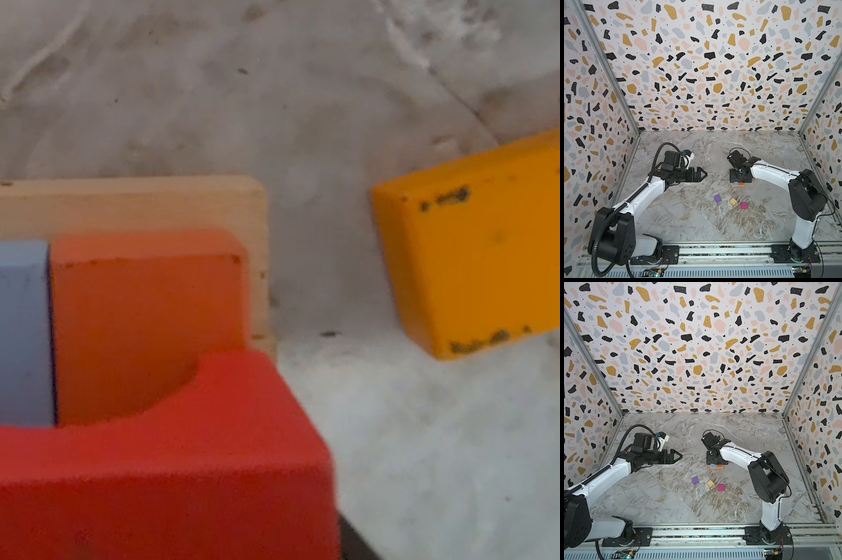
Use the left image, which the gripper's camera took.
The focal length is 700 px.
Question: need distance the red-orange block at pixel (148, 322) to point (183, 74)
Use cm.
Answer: approx. 4.6 centimeters

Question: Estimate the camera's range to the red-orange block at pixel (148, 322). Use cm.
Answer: approx. 10.5 centimeters

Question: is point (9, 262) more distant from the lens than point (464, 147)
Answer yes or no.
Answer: no

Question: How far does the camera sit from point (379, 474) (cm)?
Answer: approx. 15.8 centimeters

